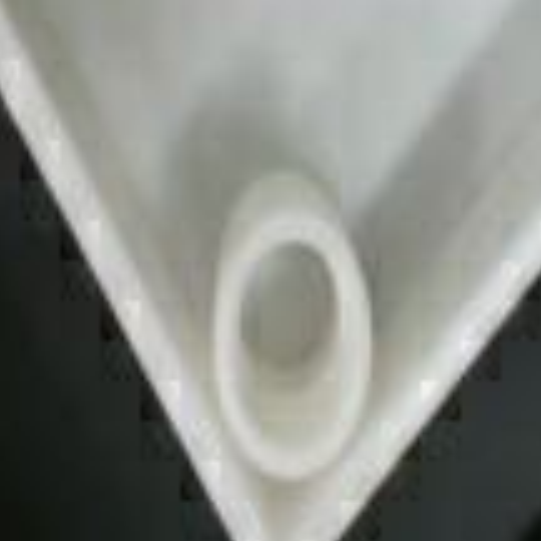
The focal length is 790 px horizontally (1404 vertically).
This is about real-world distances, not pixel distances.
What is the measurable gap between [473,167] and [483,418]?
3.6cm

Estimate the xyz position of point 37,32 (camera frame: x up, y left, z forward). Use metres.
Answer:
(0.026, 0.046, 0.156)

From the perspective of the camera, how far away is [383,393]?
155 mm

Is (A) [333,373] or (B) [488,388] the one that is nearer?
(A) [333,373]

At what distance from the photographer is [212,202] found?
0.174 metres

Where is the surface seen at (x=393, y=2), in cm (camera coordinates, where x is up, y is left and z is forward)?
(3.2, -2.6, 16.9)

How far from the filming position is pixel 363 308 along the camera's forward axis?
148 mm

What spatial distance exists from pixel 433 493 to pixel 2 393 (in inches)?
4.04

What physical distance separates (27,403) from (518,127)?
0.116 m

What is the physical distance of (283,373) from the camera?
0.175 metres

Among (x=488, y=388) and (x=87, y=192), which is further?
(x=488, y=388)

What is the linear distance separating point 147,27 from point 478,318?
0.249ft

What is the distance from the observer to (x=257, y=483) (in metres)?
0.159

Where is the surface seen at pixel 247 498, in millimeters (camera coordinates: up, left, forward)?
(-25, 4, 153)

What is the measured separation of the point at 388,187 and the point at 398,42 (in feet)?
0.058

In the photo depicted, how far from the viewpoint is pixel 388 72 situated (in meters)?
0.171

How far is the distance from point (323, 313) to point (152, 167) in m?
0.041

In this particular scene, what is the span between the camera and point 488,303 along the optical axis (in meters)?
0.147

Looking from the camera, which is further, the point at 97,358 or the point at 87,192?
the point at 97,358

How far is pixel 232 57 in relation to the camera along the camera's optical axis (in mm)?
170

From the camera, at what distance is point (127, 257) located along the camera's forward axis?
0.147 meters
